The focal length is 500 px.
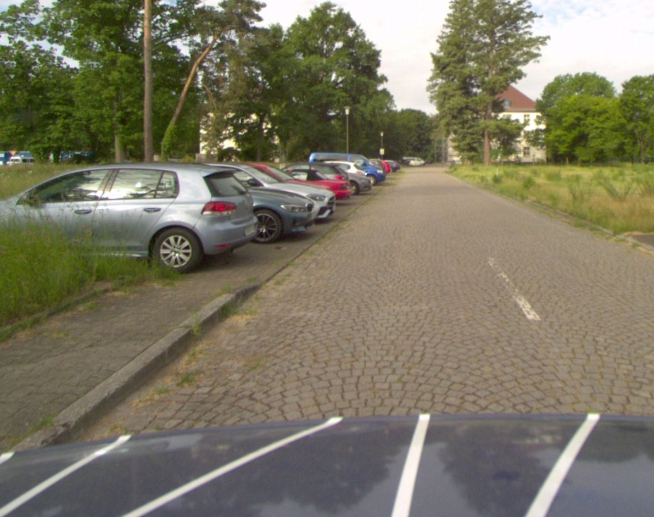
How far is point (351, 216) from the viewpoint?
1490 centimetres

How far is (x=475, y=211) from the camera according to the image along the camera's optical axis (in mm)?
14981

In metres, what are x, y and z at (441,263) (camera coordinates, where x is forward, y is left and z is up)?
(7.89, -1.87, -0.10)

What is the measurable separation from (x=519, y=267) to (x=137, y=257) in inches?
210

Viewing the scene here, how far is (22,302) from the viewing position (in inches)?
209

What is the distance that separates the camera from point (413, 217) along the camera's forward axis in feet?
45.4

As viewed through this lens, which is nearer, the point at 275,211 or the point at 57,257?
the point at 57,257

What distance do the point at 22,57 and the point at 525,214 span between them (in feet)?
252

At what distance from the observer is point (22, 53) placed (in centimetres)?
7079

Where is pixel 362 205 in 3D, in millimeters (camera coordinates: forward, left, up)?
(18067, -1385, 1884)

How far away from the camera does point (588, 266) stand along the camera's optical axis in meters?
7.40

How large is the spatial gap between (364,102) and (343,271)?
239 ft

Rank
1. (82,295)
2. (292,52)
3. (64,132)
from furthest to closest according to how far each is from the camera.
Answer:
(64,132) → (292,52) → (82,295)

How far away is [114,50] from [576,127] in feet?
198

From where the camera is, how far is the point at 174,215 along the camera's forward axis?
7.14m

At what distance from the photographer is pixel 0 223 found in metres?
6.37

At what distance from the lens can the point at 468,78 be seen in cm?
6406

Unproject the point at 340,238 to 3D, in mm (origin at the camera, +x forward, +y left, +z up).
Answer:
(11280, -385, 460)

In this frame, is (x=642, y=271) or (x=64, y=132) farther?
(x=64, y=132)

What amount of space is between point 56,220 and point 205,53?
5056 cm

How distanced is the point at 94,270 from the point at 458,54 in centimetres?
6784

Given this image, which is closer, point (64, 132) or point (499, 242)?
point (499, 242)

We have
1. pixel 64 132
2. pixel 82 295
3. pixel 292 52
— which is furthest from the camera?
pixel 64 132
